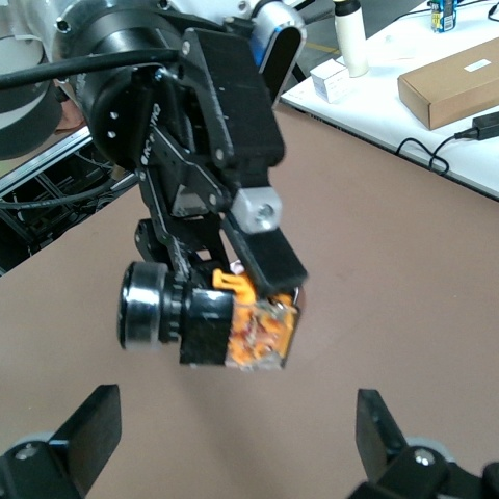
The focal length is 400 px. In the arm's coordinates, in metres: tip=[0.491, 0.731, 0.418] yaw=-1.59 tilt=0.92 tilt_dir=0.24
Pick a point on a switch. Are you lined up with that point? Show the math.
Switch: at (211, 320)
Where the gripper would land if lowered straight down: below the picture
Gap right in the picture ≈ -0.014 m
Gap up in the picture ≈ 0.037 m
Picture right, in the arm's axes = (cos(yaw), sin(yaw)) = (cos(-1.59), sin(-1.59)) = (-0.019, -1.000)
Picture up, in the arm's axes = (-sin(yaw), cos(yaw)) = (1.000, -0.019)
Move = gap right × picture right + gap up × picture up = -0.014 × (-0.019, -1.000) + 0.037 × (1.000, -0.019) = (0.037, 0.013) m
Target = tip + move = (0.491, 0.731) + (0.037, 0.013) = (0.528, 0.744) m
Distance to move = √(0.037² + 0.013²) = 0.039 m
Lined up (within 0.02 m)? 0.039 ≥ 0.02, so no
